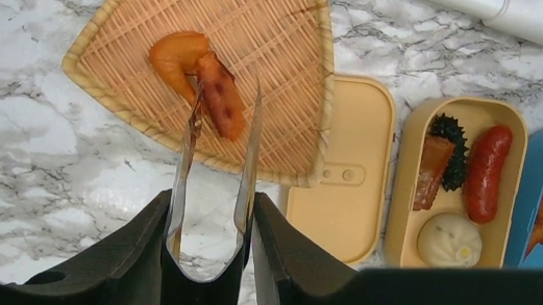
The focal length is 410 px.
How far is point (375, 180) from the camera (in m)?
0.395
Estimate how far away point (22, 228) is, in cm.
37.6
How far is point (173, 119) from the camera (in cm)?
35.7
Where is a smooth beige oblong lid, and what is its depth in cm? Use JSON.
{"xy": [337, 213], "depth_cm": 39.6}
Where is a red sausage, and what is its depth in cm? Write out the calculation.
Pixel: (490, 153)
Endpoints: (475, 221), (495, 126)
Apparent span = √((495 - 475)² + (221 - 126)²) = 97 px
Actual span ≈ 9.3 cm
Depth = focal length × actual span / apparent span = 410 × 9.3 / 97 = 39.3 cm
